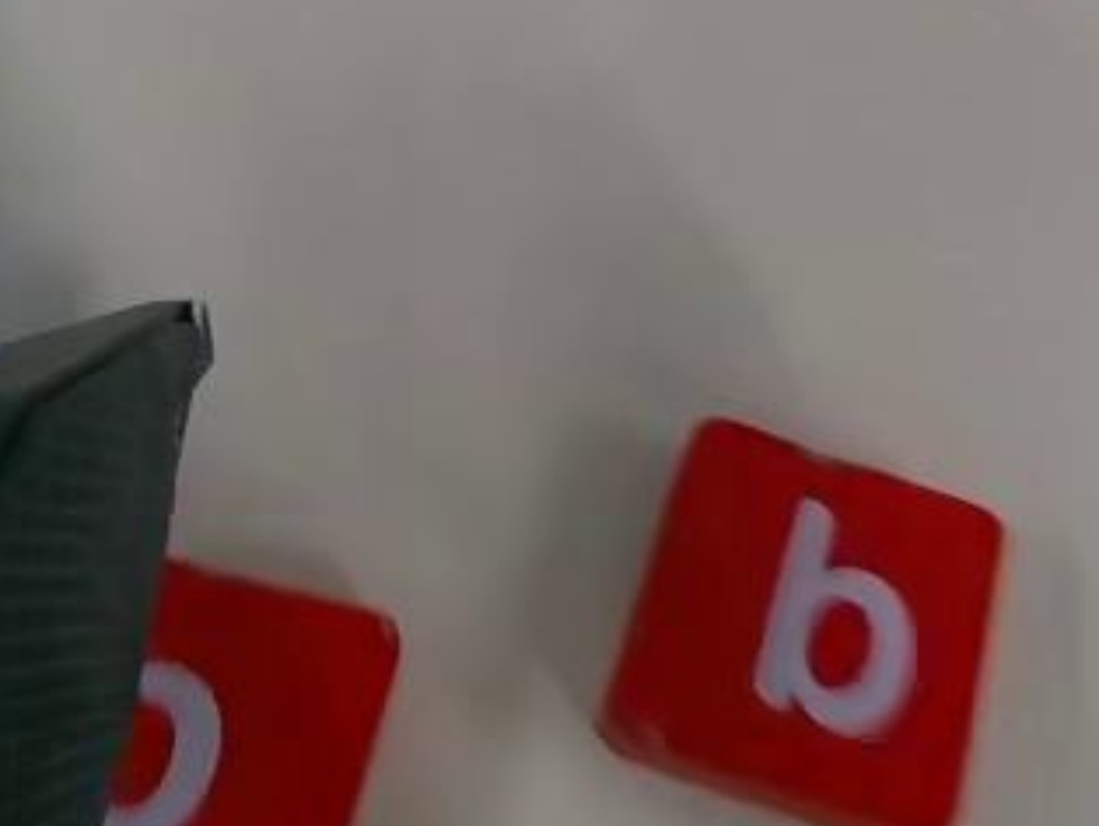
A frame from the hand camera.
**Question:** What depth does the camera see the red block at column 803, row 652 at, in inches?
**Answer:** 4.7 inches

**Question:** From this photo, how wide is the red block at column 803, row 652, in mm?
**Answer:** 30 millimetres

